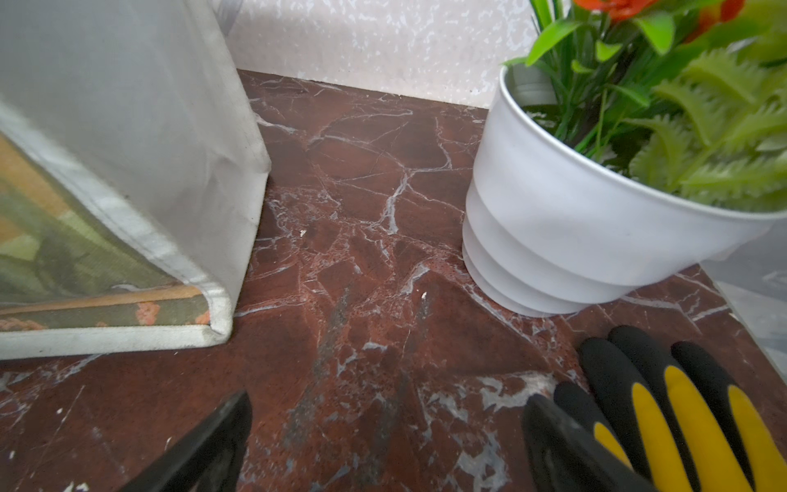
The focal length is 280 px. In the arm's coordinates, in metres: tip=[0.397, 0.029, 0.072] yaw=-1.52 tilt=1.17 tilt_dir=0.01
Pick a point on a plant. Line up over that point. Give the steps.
Plant: pixel (575, 221)
Where the gripper would land: (373, 437)
Offset right in the picture ~ 0.075 m
Offset up in the picture ~ 0.059 m
Picture right, in the arm's axes = (cos(yaw), sin(yaw)) = (cos(-1.52), sin(-1.52)) = (0.051, -0.999)
Picture up, in the arm's axes = (-sin(yaw), cos(yaw)) = (0.999, 0.051)
Move = offset right * picture right + offset up * picture up = 0.075 * (0.051, -0.999) + 0.059 * (0.999, 0.051) = (0.063, -0.072) m
Target = tip + move = (0.397, 0.029) + (0.063, -0.072) = (0.460, -0.043) m
Length of the move = sqrt(0.063**2 + (-0.072)**2) = 0.096 m
Lined up to begin with (within 0.02 m)? 0.096 >= 0.02, so no
